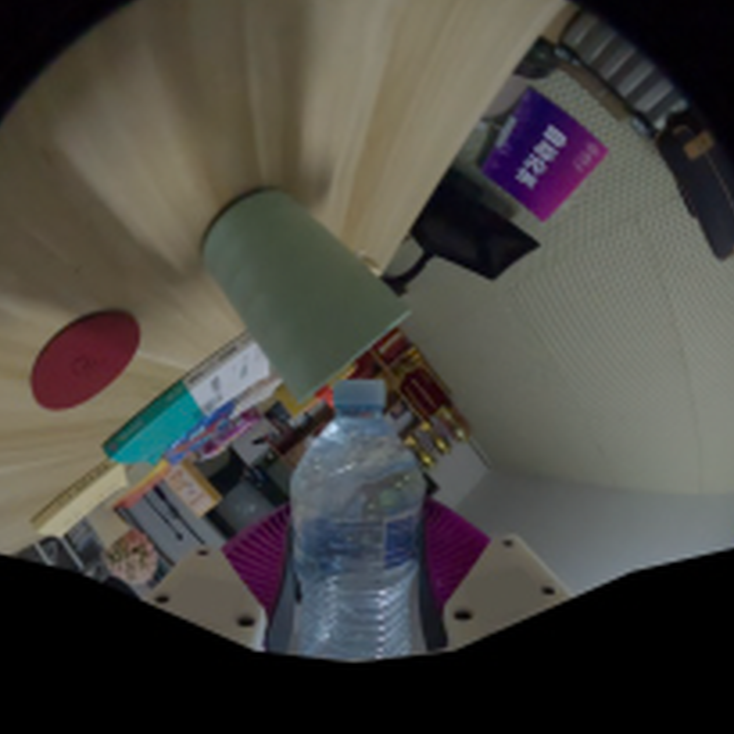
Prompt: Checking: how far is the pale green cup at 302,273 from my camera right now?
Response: approximately 14 cm

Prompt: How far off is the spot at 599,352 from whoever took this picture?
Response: approximately 143 cm

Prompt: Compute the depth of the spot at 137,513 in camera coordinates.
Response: approximately 276 cm

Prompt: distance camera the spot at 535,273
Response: approximately 153 cm

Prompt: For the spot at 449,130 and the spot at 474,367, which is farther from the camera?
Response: the spot at 474,367

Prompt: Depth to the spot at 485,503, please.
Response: approximately 325 cm

